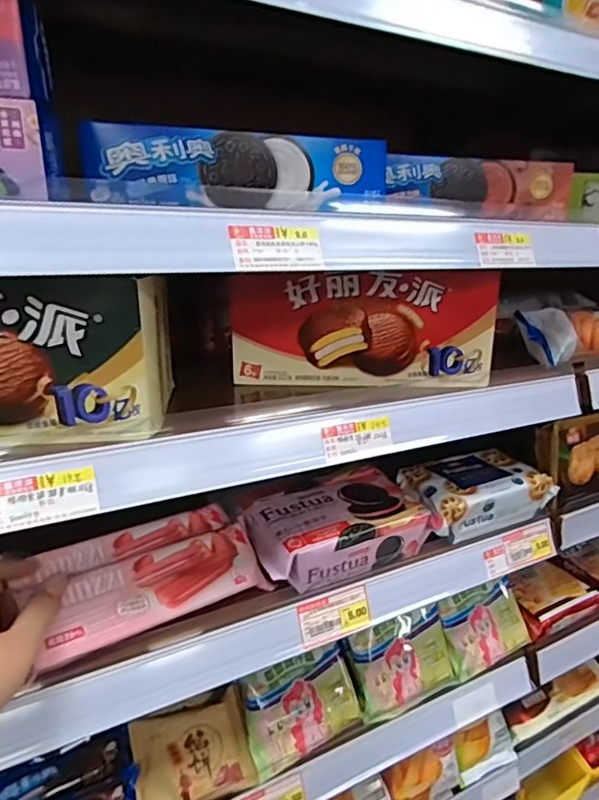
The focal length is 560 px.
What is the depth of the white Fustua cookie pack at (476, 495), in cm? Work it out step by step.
Opposite edges: (396, 476), (558, 490)
Physical size ≈ 18.6 cm
Size in pixels = sqrt((558 - 396)^2 + (490 - 476)^2) = 163 px
Depth = focal length * physical size / size in pixels = 560 * 18.6 / 163 = 63.9 cm
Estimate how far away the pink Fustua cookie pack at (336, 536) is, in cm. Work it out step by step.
Opposite edges: (255, 554), (423, 504)
Physical size ≈ 17.5 cm
Size in pixels = sqrt((423 - 255)^2 + (554 - 504)^2) = 175 px
Depth = focal length * physical size / size in pixels = 560 * 17.5 / 175 = 56.0 cm
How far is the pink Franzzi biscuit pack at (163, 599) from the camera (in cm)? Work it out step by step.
Opposite edges: (35, 661), (264, 576)
Physical size ≈ 20.6 cm
Size in pixels = sqrt((264 - 35)^2 + (661 - 576)^2) = 244 px
Depth = focal length * physical size / size in pixels = 560 * 20.6 / 244 = 47.3 cm
